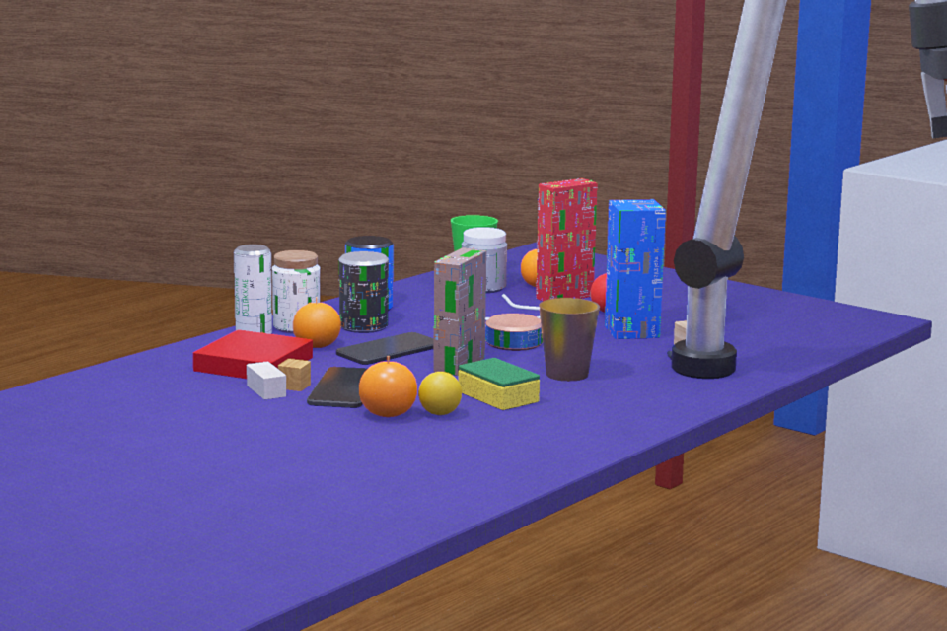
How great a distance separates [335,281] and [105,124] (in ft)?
3.142

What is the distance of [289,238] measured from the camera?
6228mm

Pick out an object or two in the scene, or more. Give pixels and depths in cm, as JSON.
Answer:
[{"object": "block", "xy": [296, 374], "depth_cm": 247.3}]

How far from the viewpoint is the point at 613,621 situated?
3797 millimetres

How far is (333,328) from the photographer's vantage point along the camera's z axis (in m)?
2.651

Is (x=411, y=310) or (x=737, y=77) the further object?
(x=411, y=310)

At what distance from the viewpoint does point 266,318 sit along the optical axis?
8.885 feet

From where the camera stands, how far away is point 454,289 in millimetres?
2523

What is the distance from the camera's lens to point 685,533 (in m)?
4.259

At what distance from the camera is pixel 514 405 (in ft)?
7.939

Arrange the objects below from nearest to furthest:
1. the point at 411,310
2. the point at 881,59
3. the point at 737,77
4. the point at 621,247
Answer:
1. the point at 737,77
2. the point at 621,247
3. the point at 411,310
4. the point at 881,59

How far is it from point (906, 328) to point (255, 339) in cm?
99.6

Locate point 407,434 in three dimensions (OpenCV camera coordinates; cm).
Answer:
(-8.3, 15.0, 231.7)

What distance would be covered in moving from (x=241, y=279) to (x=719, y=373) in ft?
2.322

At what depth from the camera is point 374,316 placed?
2746 mm

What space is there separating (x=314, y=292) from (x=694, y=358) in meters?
0.584

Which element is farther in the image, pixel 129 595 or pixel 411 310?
pixel 411 310

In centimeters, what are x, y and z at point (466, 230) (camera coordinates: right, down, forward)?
(-1.2, -14.1, 303.3)
